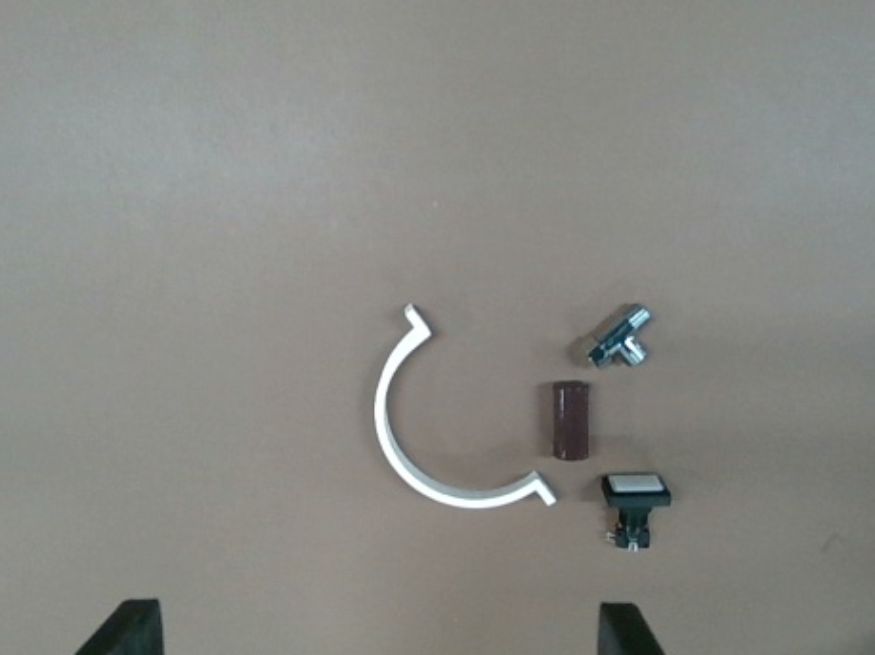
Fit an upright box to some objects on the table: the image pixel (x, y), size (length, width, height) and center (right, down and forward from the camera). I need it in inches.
white curved plastic part: [532, 484], [7.6, 3.7, 0.9], [0.1, 3.4, 23.9] in
black plastic part: [631, 531], [2.6, 2.1, 1.2], [6.3, 5.9, 24.0] in

